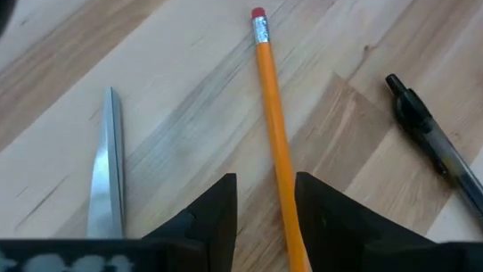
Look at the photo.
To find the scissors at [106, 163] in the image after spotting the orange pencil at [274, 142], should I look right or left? left
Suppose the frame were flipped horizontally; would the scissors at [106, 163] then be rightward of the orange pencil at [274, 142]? yes
